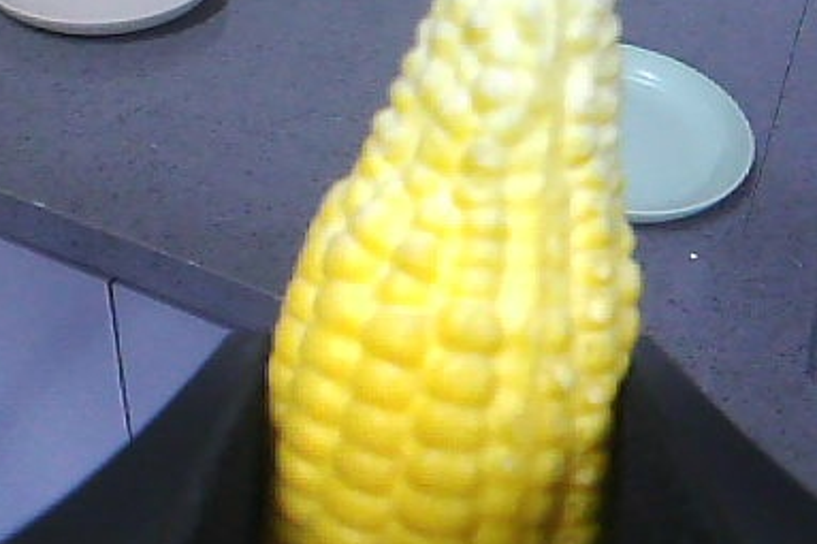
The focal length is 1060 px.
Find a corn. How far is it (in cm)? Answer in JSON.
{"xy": [455, 336], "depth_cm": 9.1}
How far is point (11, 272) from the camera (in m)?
0.752
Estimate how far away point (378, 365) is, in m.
0.093
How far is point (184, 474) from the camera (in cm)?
8.4
